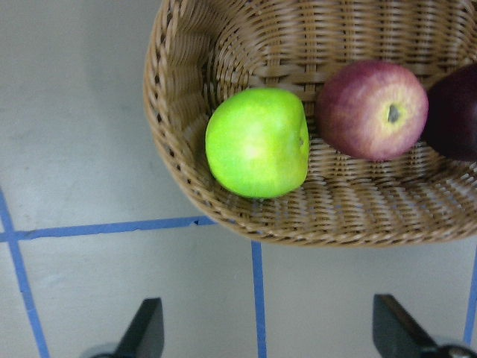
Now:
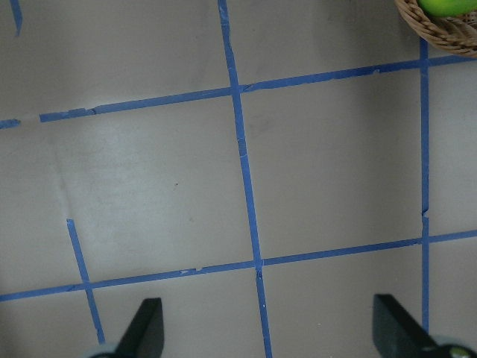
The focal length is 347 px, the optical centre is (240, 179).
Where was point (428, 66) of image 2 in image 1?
hidden
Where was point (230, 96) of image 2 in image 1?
[6, 243]
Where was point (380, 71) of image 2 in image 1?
[198, 224]
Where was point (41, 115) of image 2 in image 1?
out of view
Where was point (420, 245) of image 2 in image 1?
out of view
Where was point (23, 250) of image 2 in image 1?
out of view
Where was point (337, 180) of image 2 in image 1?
hidden
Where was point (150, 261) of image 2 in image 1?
out of view
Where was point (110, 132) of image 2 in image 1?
out of view
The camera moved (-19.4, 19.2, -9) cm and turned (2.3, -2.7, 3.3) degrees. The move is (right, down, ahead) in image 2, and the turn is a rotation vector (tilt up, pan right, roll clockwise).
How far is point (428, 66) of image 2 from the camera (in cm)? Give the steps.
In image 1: hidden, so can't triangulate
Depth ≈ 42.7 cm
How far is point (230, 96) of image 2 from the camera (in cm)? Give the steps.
In image 1: (6, 243)
Lens distortion: small
Corrected for the turn = (6, 243) rotated by (-2.3, 2.7, -3.3) degrees = (31, 268)
Shift in x = 31 - 230 = -199 px
Pixels from centre = 31 - 240 = -209 px
Depth = (focal length × move right - pixels from centre × move ahead) / shift = (347 × (-19.4) - (-209) × (-9)) / (-199) = (-6731.8 - 1881) / (-199) = -8612.8 / (-199) = 43.3 cm
